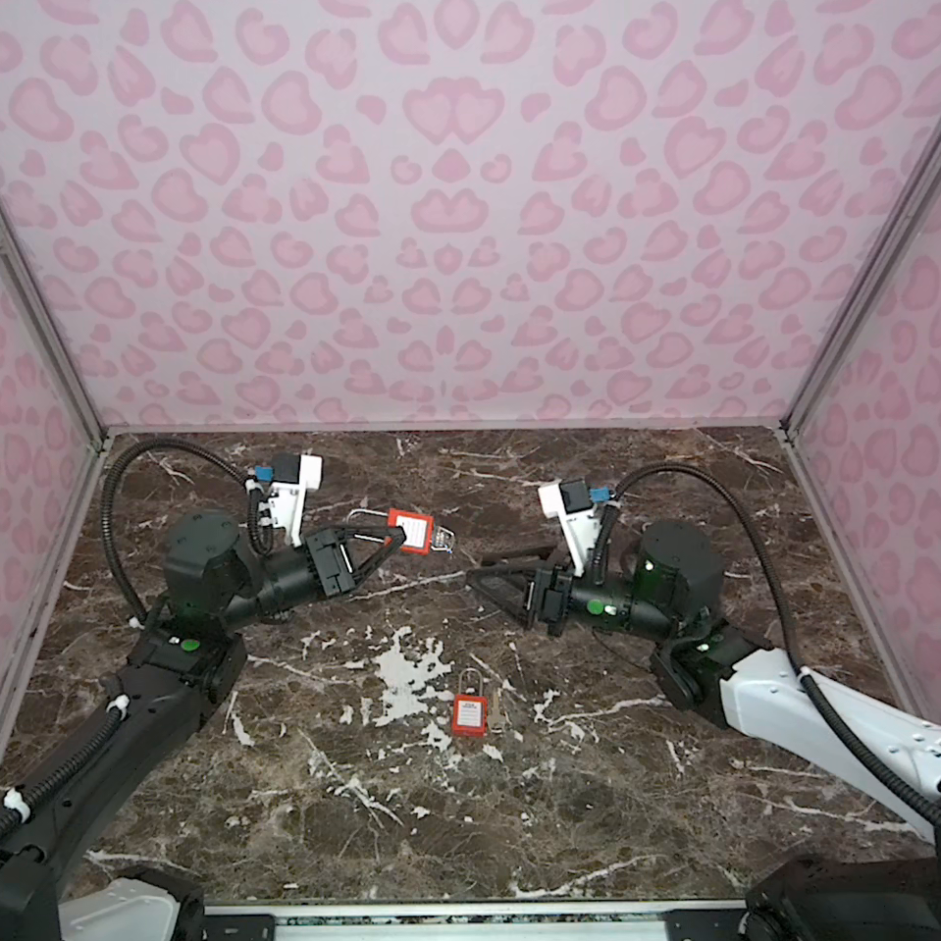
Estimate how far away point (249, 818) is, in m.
0.837
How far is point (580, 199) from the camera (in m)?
0.973
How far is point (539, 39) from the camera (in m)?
0.837
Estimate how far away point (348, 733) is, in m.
0.902
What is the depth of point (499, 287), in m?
1.074
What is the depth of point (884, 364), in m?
1.056
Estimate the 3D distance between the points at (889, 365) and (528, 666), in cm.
67.2
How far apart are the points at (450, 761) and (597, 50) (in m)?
0.846
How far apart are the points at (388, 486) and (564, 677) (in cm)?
40.0
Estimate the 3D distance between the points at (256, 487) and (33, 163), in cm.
57.4
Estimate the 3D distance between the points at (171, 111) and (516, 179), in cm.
43.4
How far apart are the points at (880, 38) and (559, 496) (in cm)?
65.8
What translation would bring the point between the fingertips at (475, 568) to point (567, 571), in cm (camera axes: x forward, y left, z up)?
-7.1, -7.9, 0.5
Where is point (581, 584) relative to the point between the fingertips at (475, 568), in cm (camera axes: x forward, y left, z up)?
-5.8, -9.5, -0.9
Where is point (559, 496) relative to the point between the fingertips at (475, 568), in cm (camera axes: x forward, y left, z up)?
-5.8, -7.5, 7.5
